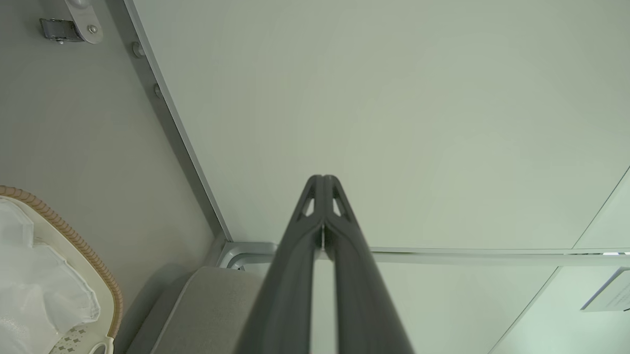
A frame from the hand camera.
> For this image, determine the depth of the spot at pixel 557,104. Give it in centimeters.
50.9 centimeters
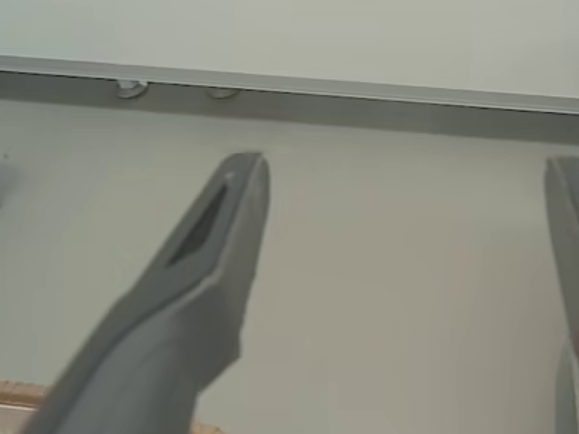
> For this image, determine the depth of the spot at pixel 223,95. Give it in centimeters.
81.1 centimeters
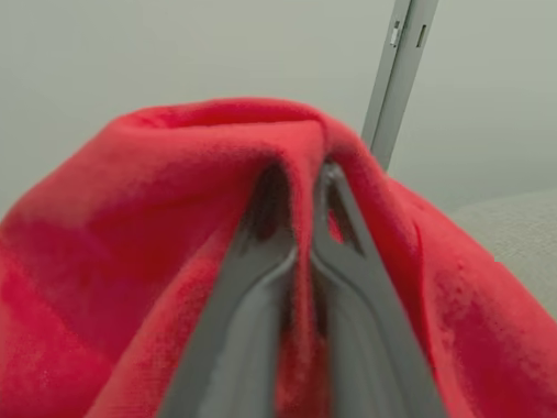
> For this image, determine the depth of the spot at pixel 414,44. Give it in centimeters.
77.3 centimeters
